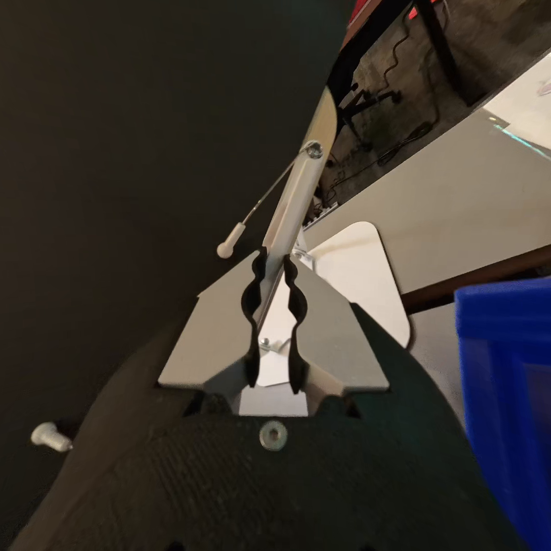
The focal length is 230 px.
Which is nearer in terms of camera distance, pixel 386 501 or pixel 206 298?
pixel 386 501

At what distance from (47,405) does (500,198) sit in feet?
1.102

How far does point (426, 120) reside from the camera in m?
1.415

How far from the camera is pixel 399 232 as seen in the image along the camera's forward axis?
24.2 cm

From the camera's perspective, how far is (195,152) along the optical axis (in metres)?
0.123

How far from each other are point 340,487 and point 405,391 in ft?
0.102

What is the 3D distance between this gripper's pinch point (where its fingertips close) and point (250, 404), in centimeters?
25.8

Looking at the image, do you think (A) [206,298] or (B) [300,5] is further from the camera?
(B) [300,5]

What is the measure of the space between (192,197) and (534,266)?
22.6cm

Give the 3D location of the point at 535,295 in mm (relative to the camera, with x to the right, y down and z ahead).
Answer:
(93, 7, 83)

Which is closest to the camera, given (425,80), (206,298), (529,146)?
(206,298)

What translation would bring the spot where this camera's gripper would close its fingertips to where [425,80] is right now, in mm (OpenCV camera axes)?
(1001, -1286, 1387)

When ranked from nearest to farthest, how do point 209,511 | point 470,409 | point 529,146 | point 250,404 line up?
point 209,511
point 470,409
point 529,146
point 250,404

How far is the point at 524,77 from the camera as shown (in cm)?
20.1

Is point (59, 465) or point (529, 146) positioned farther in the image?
point (529, 146)

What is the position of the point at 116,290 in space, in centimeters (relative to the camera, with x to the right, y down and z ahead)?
(-8.6, 0.8, 12.5)

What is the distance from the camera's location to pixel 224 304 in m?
0.092

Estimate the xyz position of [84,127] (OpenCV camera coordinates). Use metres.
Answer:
(-0.089, -0.069, 0.108)

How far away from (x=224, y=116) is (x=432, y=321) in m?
0.212

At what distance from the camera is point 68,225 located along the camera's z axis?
116mm

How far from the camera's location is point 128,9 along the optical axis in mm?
118

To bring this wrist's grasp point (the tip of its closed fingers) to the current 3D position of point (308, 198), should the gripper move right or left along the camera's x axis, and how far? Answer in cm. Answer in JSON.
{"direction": "right", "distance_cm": 2.0}

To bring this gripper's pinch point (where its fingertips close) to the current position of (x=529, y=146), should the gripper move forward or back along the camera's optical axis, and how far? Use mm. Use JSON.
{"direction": "forward", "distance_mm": 29}

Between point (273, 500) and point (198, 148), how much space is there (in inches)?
5.59

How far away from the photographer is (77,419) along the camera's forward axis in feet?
0.434

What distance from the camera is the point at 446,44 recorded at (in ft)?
3.970

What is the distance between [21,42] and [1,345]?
143mm
